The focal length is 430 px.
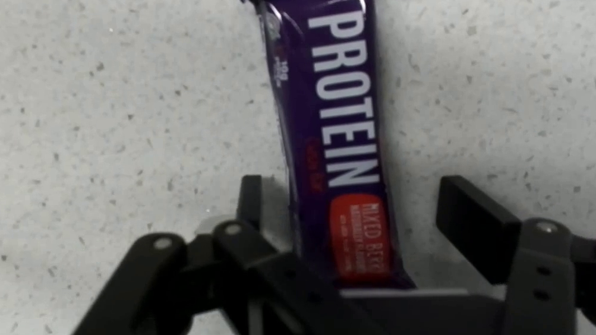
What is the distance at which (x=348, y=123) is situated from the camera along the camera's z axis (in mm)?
143

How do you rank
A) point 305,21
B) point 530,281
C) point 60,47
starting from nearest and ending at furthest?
1. point 530,281
2. point 305,21
3. point 60,47

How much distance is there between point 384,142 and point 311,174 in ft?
0.109

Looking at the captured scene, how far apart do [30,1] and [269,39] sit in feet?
0.306

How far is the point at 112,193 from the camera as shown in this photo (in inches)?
6.80

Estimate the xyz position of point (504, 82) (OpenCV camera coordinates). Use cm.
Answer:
(7.3, -3.0, 15.6)

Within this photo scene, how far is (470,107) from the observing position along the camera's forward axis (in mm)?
159

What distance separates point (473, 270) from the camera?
0.176 metres

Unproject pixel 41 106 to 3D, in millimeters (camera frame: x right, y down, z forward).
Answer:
(-101, -24, 164)

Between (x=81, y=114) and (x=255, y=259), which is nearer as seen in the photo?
(x=255, y=259)

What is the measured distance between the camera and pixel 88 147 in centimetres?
16.8

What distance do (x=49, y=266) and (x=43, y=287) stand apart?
11 mm

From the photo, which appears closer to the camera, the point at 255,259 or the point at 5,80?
the point at 255,259

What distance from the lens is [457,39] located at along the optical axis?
153 mm

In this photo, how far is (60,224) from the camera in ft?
0.582

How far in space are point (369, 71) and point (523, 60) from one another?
5.8cm

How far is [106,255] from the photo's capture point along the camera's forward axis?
180mm

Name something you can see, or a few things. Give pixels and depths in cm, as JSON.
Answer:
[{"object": "chocolate bar", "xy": [330, 122], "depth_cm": 14.3}]
